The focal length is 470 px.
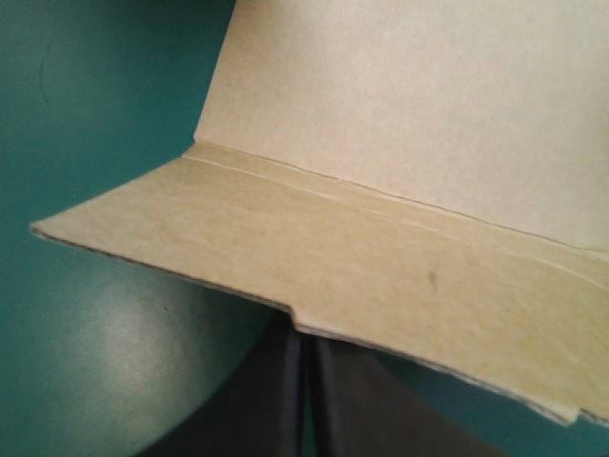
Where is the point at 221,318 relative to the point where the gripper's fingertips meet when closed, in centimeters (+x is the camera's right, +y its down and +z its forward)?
(-3.2, 1.3, 6.3)

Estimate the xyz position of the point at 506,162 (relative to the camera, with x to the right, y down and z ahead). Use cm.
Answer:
(8.0, -1.7, 18.5)

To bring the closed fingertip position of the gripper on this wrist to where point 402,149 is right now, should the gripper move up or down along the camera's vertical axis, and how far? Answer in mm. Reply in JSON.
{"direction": "up", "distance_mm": 54}

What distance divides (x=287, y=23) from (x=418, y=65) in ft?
0.183

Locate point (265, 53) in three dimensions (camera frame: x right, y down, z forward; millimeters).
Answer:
(-15, -62, 193)

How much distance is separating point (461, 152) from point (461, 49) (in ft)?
0.138

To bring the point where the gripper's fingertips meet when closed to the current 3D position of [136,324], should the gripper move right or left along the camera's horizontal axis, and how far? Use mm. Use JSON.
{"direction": "left", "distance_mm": 66}

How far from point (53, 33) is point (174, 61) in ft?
0.173

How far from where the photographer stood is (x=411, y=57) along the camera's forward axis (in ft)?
0.624

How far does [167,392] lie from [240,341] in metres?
0.034

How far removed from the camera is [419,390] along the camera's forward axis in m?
0.178

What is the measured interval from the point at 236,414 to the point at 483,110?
15.9cm

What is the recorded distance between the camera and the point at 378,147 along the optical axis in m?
0.186

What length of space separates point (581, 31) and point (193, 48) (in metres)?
0.156

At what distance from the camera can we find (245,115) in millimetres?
191

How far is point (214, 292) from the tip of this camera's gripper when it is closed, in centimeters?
7.4

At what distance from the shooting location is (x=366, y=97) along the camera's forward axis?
189 millimetres

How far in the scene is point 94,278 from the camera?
18.7cm

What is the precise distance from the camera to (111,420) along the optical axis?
181mm

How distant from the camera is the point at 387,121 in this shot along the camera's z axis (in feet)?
0.617

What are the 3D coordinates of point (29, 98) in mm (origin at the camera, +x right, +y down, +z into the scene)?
(-112, -44, 196)

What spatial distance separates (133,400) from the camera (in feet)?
0.597
